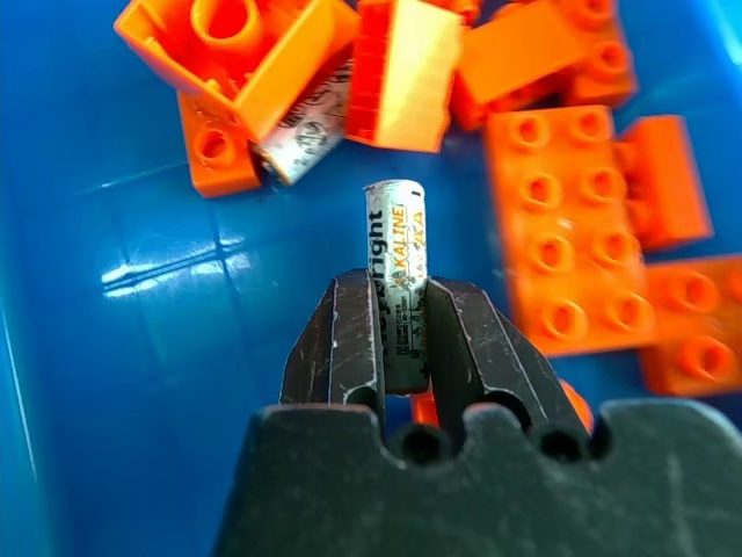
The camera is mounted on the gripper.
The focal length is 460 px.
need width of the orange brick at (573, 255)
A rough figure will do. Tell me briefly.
Probably around 0.03 m.

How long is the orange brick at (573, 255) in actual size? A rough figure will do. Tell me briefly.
Roughly 0.06 m.

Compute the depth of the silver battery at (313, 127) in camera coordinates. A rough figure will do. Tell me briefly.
0.11 m.

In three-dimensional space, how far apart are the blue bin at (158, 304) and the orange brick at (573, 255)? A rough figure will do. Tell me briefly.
Roughly 0.10 m.

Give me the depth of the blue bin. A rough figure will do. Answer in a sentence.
It's roughly 0.11 m from the lens.

